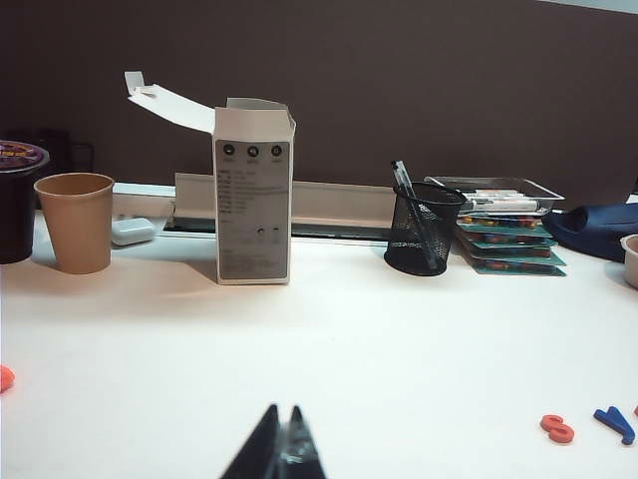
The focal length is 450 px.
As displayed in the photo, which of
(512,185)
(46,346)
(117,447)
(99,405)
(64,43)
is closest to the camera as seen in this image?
(117,447)

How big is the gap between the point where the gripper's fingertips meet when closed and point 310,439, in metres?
0.250

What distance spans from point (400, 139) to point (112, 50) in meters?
0.434

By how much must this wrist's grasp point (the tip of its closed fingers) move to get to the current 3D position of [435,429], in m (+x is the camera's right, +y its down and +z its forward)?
(0.090, 0.104, 0.246)

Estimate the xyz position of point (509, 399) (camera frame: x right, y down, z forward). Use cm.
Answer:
(15.2, 13.3, 38.0)

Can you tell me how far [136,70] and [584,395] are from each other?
0.664 metres

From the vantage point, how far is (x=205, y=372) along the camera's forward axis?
374mm

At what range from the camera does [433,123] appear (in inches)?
28.23

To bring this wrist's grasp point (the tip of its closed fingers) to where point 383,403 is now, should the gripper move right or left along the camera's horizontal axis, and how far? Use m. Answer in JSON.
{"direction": "right", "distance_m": 0.053}

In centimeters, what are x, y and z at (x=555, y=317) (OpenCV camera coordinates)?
(25.7, 8.7, 51.2)

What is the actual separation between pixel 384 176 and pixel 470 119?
160 mm

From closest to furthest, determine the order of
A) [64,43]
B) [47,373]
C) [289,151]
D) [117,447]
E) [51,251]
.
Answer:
[117,447], [47,373], [289,151], [51,251], [64,43]

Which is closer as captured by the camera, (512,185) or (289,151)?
(289,151)

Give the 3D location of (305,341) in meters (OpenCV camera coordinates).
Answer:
(-0.021, 0.095, 0.425)

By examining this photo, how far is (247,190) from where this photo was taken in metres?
0.459

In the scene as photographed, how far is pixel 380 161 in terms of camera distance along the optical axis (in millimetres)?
735

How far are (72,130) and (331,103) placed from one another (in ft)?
1.254

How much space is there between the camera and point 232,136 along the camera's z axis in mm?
432

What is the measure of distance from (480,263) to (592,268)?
0.572 ft

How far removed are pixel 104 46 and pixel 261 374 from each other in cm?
51.4

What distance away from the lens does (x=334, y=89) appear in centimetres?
67.7

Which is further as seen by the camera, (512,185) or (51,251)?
(512,185)

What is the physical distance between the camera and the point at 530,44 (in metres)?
0.679

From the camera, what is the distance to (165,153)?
69.3 centimetres

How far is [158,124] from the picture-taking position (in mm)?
674

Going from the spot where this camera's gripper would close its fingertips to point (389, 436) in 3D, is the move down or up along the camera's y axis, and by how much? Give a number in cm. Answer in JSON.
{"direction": "down", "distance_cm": 10.4}

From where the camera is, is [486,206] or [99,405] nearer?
[99,405]
